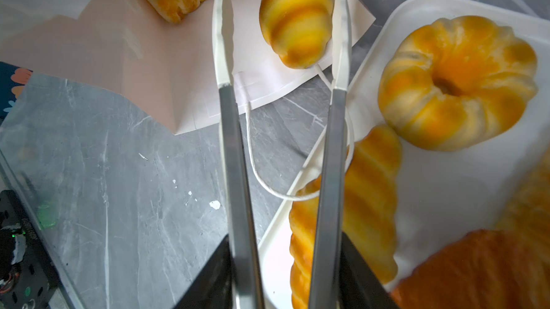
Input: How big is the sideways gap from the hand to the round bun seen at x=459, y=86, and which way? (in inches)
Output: 5.0 in right
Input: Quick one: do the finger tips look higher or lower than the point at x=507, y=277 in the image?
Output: Higher
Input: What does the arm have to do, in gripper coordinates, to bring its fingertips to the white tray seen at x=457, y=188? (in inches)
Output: 5.3 in right, 1.1 in down, 2.4 in forward
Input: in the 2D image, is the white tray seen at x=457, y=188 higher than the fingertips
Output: Yes
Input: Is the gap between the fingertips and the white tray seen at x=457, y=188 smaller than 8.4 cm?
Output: No
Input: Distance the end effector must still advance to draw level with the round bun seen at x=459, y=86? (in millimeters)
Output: 81 mm
